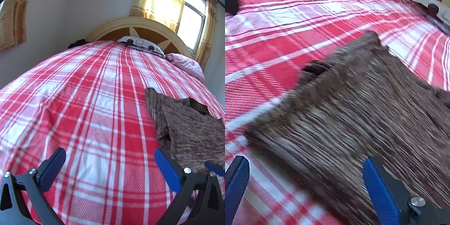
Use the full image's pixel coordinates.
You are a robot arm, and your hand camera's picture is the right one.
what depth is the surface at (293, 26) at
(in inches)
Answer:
10.4 inches
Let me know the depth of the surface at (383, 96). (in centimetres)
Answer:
22.5 centimetres
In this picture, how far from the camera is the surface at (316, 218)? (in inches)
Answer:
4.7 inches
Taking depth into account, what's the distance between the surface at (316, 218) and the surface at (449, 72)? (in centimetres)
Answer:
54.5 centimetres
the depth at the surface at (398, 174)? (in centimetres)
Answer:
17.5 centimetres
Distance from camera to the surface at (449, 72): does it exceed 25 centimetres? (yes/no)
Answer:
yes
